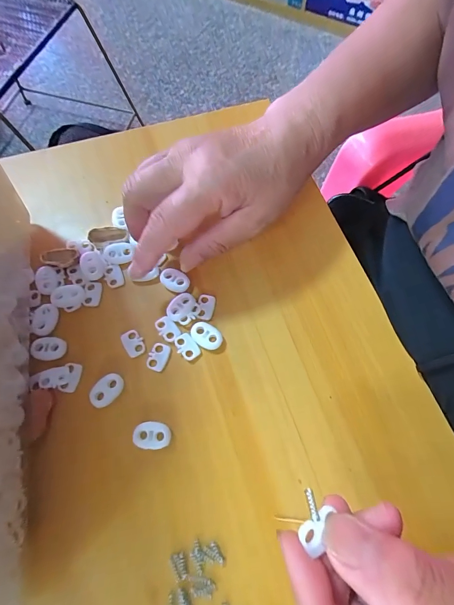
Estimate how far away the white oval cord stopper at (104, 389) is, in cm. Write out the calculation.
Edges: (92, 405), (121, 376)
Actual span ≈ 2.6 cm
Span in pixels = √((121 - 92)² + (405 - 376)²) = 41 px
Focal length ≈ 320 px
Depth = focal length × actual span / span in pixels = 320 × 2.6 / 41 = 20.3 cm
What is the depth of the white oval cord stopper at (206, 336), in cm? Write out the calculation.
Edges: (194, 324), (218, 348)
Actual span ≈ 2.4 cm
Span in pixels = √((218 - 194)² + (348 - 324)²) = 34 px
Depth = focal length × actual span / span in pixels = 320 × 2.4 / 34 = 22.6 cm
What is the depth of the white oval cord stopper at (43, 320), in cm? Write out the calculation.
Edges: (44, 303), (44, 336)
Actual span ≈ 2.2 cm
Span in pixels = 336 - 303 = 33 px
Depth = focal length × actual span / span in pixels = 320 × 2.2 / 33 = 21.3 cm
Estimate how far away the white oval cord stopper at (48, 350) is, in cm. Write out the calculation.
Edges: (30, 349), (67, 349)
Actual span ≈ 2.4 cm
Span in pixels = 67 - 30 = 37 px
Depth = focal length × actual span / span in pixels = 320 × 2.4 / 37 = 20.8 cm
